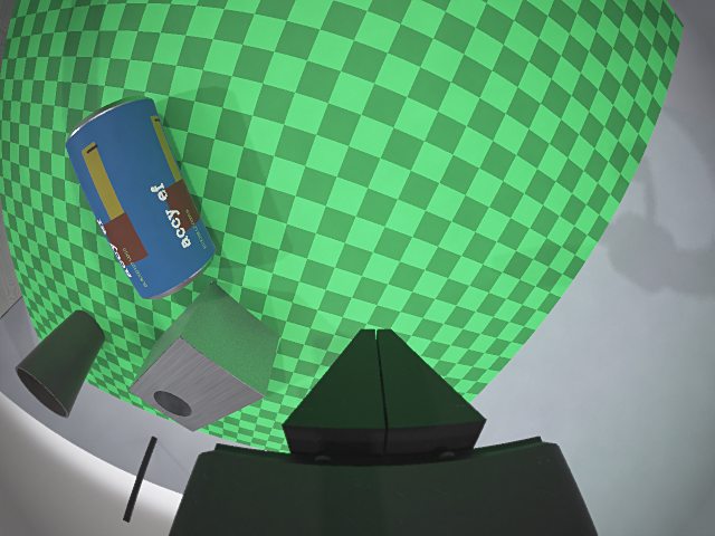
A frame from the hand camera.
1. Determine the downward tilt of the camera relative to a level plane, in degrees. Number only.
59
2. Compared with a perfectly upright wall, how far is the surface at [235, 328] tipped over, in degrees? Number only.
0
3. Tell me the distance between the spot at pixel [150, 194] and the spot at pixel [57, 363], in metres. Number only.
0.231
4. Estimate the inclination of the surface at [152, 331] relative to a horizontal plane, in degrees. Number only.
0
